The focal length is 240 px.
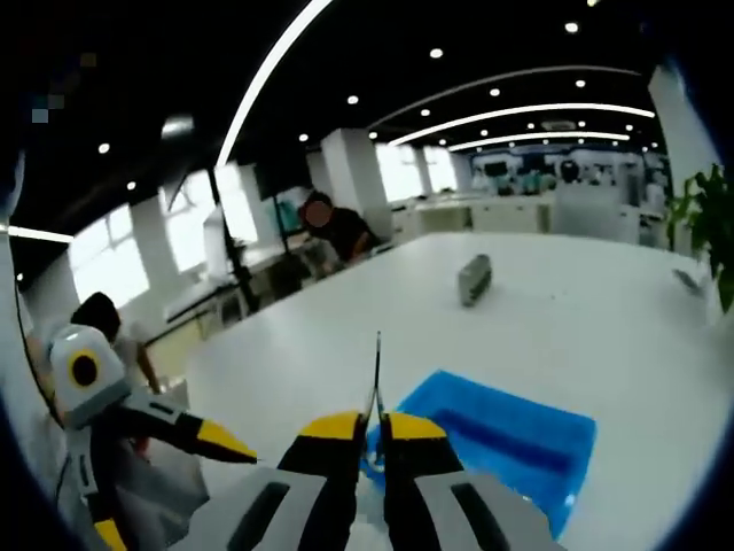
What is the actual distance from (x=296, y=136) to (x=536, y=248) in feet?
13.079

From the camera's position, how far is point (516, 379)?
24.2cm

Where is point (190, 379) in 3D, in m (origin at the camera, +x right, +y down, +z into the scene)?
(-0.382, 0.182, 0.393)

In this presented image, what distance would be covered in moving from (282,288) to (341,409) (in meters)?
2.355

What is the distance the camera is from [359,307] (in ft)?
1.808

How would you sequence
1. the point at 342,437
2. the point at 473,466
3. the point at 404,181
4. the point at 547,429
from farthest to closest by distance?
the point at 404,181
the point at 473,466
the point at 547,429
the point at 342,437

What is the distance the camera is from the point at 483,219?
7.806ft

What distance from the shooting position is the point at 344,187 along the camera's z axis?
145.72 inches

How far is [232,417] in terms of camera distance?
0.925 feet

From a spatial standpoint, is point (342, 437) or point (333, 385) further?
point (333, 385)

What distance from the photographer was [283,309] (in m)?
0.651

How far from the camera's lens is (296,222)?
1.666 m

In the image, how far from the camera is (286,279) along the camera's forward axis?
7.901 ft

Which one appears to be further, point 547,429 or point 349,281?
point 349,281

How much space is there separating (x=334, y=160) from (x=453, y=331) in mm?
4014

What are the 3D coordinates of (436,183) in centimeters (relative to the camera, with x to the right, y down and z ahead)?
(166.4, -278.8, 550.3)

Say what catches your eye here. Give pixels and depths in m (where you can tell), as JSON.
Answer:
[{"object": "tweezers", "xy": [376, 373]}, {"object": "white workbench", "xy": [552, 334], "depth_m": 0.287}, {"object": "white column", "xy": [350, 172], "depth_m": 3.477}, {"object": "dark ceiling", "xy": [137, 69]}]

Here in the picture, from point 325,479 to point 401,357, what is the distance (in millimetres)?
303
